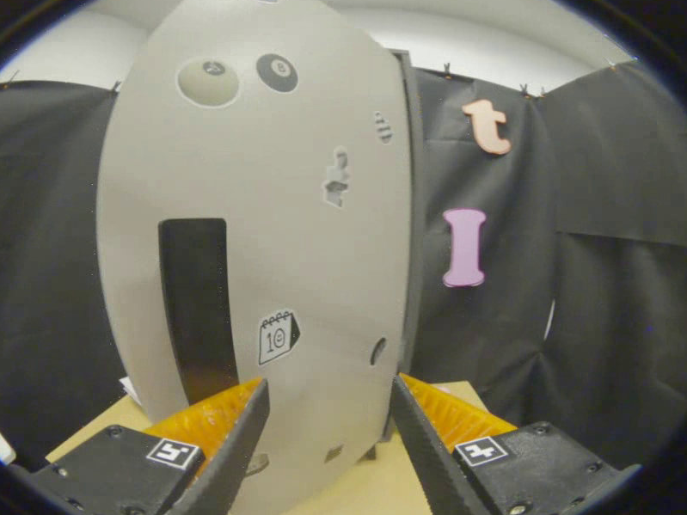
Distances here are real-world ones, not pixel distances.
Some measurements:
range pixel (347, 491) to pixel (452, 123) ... 46.9 inches.
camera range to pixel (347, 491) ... 14.7 inches.
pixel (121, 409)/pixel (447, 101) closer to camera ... Pixel (121, 409).
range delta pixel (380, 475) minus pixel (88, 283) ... -9.9 inches.
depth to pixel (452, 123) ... 31.4 inches.
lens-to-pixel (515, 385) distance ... 32.5 inches.
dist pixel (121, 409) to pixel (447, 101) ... 60.9 inches.
